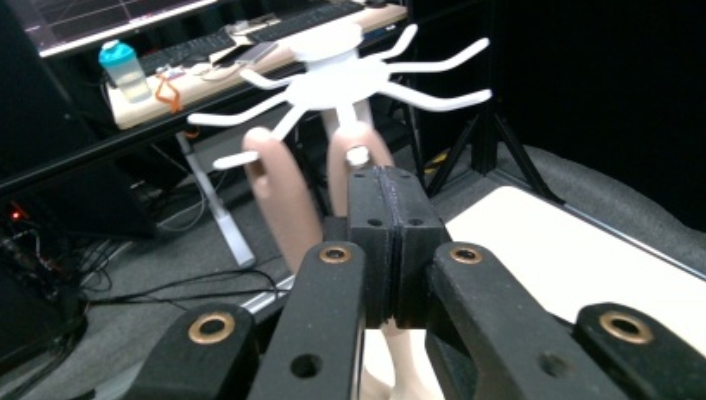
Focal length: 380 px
1. how far is the point at (57, 261) from the point at (442, 211) in real life
Reply in plain English.
Straight-line distance, the point at (442, 211) to the point at (57, 261): 163 centimeters.
2. Find the depth of the point at (311, 171). Answer in a sentence.
Looking through the camera, the point at (311, 171) is about 125 centimeters away.
3. For the point at (102, 18) and the point at (622, 7), how much farther from the camera is the first? Answer in a sentence.
Along the optical axis, the point at (102, 18) is offset behind the point at (622, 7) by 18 centimeters.
4. Compute the depth of the point at (442, 211) in camera coordinates. Answer in a sentence.
Along the camera's viewing axis, the point at (442, 211) is 159 centimeters out.
5. What's the distance to the point at (439, 173) from the camera position? Answer in a sentence.
From the viewpoint of this photo, the point at (439, 173) is 162 centimeters away.
6. What's the range from the camera to the point at (606, 14)? Answer in a sentence.
Relative to the camera, the point at (606, 14) sits at a depth of 113 centimeters.
7. Please determine how far apart the point at (606, 14) and the point at (311, 171) are. Answer in a sentence.
The Euclidean distance from the point at (606, 14) to the point at (311, 171) measures 104 centimeters.
